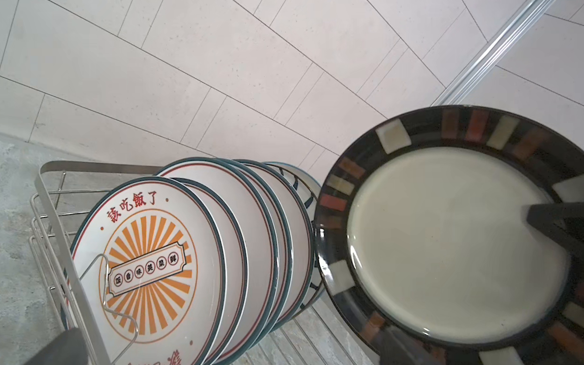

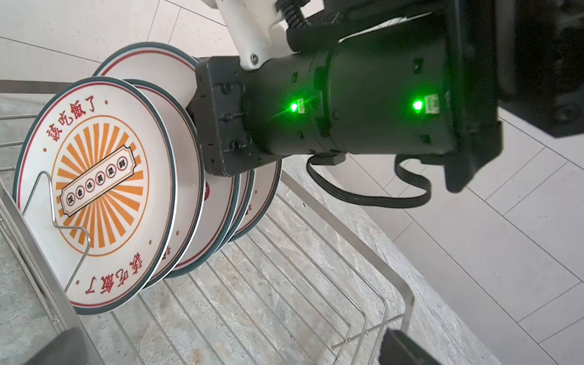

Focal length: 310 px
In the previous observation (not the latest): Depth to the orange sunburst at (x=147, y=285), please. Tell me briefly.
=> 10.8 inches or so.
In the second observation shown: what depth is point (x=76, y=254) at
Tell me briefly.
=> Looks like 9.4 inches.
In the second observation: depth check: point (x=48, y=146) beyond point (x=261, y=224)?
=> Nope.
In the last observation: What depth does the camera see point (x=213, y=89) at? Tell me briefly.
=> I'd estimate 6.7 inches.
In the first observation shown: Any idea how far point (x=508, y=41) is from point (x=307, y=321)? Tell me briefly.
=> Looks like 29.5 inches.
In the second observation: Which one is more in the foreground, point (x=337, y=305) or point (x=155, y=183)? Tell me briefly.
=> Point (x=155, y=183) is closer to the camera.
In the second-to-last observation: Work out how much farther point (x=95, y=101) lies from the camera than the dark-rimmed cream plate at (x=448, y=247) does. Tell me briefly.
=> 5.2 inches farther.
